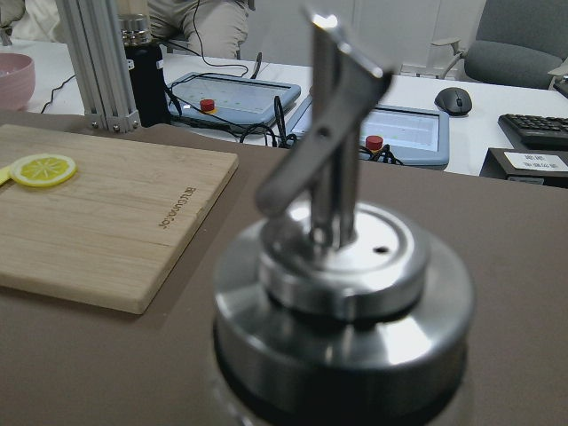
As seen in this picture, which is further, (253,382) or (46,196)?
(46,196)

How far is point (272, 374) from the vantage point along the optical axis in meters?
0.17

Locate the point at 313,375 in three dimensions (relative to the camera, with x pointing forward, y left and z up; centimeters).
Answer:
(16.0, -1.1, -6.4)

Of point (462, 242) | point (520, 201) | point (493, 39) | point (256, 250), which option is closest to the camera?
point (256, 250)

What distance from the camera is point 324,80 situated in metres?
0.14

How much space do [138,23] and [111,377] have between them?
52.7 centimetres

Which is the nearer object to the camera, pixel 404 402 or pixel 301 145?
pixel 301 145

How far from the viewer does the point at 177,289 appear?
0.34 metres

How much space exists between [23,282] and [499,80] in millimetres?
2026

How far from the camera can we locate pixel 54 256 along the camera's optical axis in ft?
1.13

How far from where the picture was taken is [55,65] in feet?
3.81

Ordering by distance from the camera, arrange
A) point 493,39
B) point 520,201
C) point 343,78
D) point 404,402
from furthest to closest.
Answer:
1. point 493,39
2. point 520,201
3. point 404,402
4. point 343,78

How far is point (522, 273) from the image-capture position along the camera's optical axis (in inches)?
14.23

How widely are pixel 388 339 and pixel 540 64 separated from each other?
6.492 ft

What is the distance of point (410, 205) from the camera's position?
0.44m

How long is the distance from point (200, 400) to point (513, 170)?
0.52 m

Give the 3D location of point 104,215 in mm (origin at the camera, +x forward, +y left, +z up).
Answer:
(392, 172, -3)

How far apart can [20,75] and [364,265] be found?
90.1 centimetres

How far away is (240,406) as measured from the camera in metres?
0.19

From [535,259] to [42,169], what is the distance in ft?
1.65

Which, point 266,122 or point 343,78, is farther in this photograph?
point 266,122

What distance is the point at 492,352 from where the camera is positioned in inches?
11.64

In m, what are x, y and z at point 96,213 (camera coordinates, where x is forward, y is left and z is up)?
(0.394, 0.181, -0.002)
